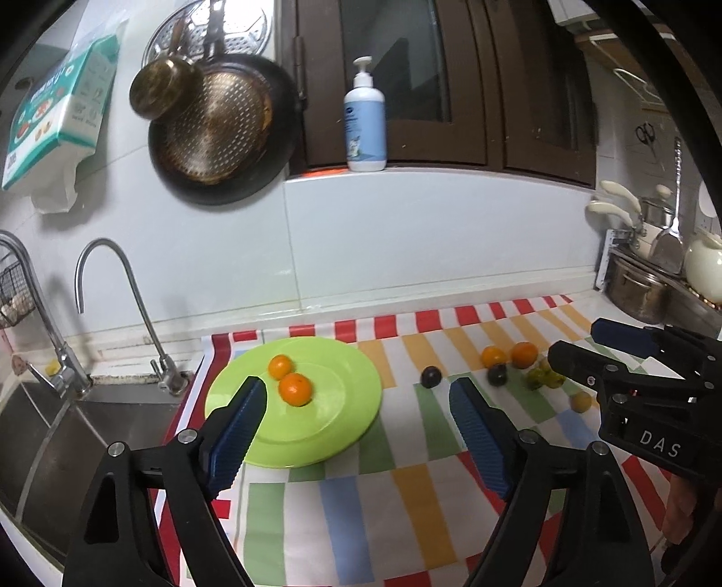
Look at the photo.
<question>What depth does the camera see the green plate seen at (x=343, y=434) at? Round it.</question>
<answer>Roughly 26cm</answer>
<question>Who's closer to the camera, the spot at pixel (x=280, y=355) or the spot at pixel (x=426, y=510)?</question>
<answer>The spot at pixel (x=426, y=510)</answer>
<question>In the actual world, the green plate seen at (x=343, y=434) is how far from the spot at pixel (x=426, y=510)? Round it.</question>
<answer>Roughly 11cm</answer>
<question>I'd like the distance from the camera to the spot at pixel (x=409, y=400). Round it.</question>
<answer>Roughly 31cm</answer>
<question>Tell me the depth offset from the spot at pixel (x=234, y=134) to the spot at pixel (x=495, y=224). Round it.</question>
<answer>Roughly 16cm</answer>
